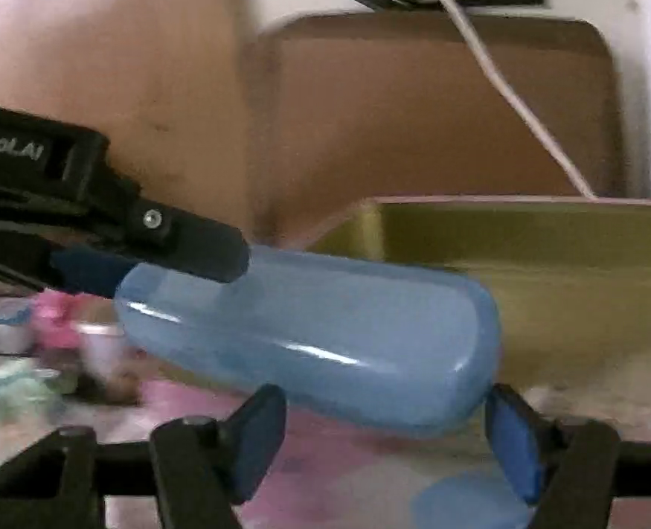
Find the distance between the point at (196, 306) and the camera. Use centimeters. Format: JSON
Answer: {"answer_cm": 16.5}
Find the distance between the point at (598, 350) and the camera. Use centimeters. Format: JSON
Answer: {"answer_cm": 32.2}
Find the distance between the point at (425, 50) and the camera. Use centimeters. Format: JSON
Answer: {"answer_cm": 47.7}
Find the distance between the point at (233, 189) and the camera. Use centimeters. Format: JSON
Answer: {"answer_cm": 57.6}
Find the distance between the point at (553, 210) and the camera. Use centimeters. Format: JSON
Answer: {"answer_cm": 41.0}
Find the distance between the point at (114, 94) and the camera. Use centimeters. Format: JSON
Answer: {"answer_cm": 56.1}
